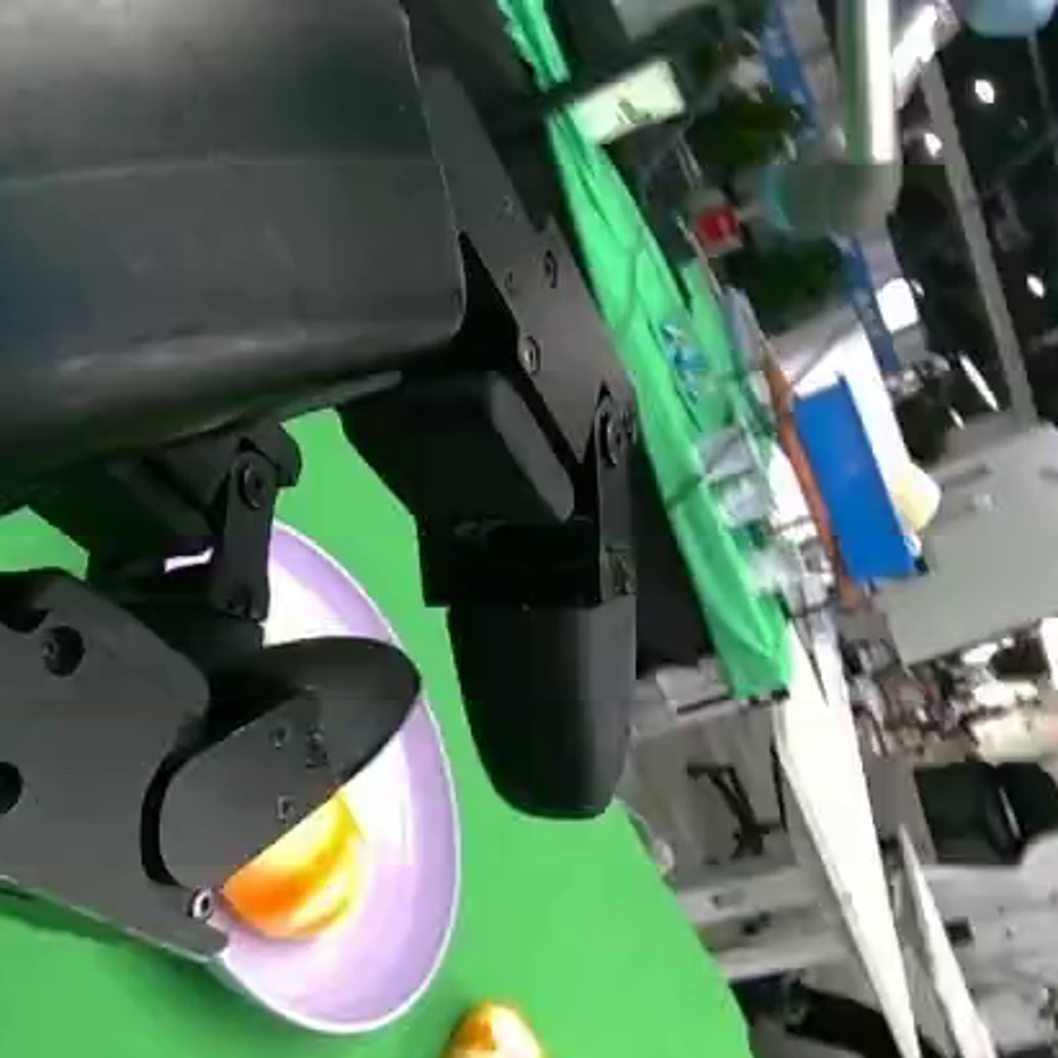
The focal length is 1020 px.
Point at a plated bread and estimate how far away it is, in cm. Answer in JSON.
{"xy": [292, 868], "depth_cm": 33.2}
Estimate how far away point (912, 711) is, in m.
4.52
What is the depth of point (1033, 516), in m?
1.49
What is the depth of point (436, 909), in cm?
42.1
